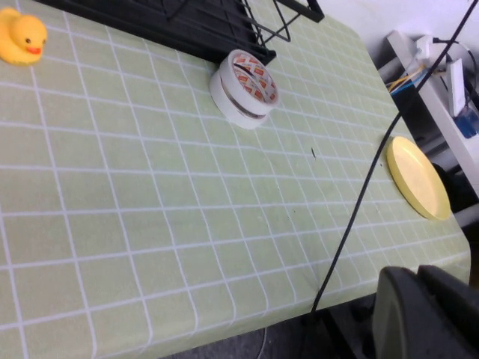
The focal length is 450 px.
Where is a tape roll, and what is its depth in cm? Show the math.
Location: (230, 110)
Edges: (209, 82), (257, 126)
Size in pixels = sqrt((257 - 209)^2 + (126 - 82)^2) = 65 px
Physical size ≈ 8.4 cm
Depth = focal length * physical size / size in pixels = 450 * 8.4 / 65 = 58.2 cm
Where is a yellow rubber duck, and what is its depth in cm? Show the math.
Location: (24, 34)
Edges: (23, 15), (23, 64)
Size in pixels = 64 - 15 = 49 px
Physical size ≈ 4.0 cm
Depth = focal length * physical size / size in pixels = 450 * 4.0 / 49 = 36.7 cm
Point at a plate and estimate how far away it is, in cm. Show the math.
Location: (415, 175)
Edges: (393, 139), (440, 219)
Size in pixels = sqrt((440 - 393)^2 + (219 - 139)^2) = 93 px
Physical size ≈ 18.5 cm
Depth = focal length * physical size / size in pixels = 450 * 18.5 / 93 = 89.5 cm
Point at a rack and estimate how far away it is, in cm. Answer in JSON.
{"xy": [205, 29], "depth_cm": 59.6}
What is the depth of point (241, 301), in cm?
44.1
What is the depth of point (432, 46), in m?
1.362
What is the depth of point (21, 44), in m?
0.378
